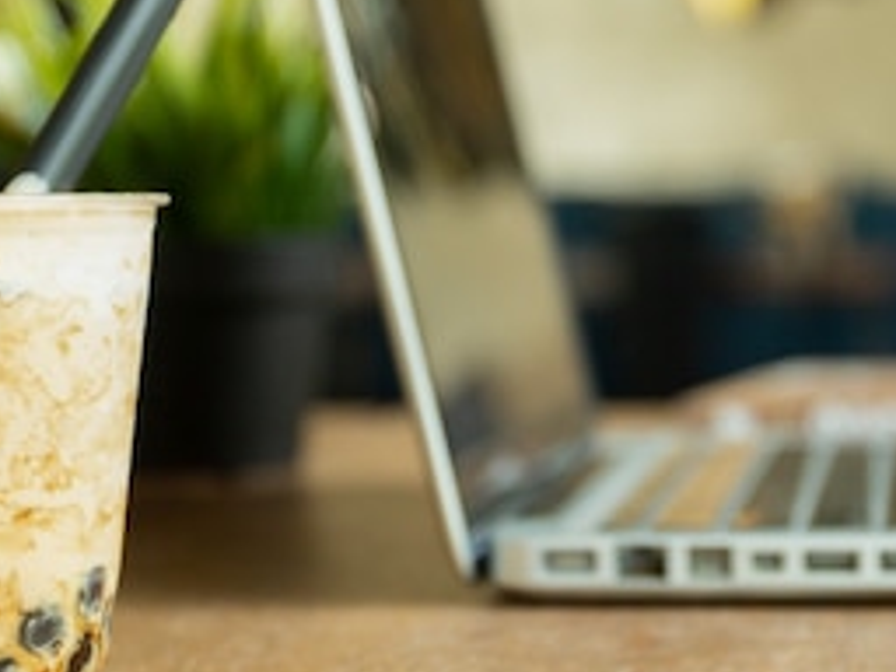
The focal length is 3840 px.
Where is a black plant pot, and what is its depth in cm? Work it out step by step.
Pixel: (232, 351)
Edge pixels: (187, 470), (285, 236)
Apparent span = sqrt((285 - 187)^2 + (470 - 236)^2) = 254 px
Real span: about 7.7 cm
Distance from the camera = focal length * real span / apparent span = 3840 * 7.7 / 254 = 116.4 cm
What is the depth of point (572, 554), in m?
0.87
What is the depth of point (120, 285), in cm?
72.0
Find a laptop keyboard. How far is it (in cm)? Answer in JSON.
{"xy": [827, 488], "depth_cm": 97.0}
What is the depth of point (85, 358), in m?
0.71
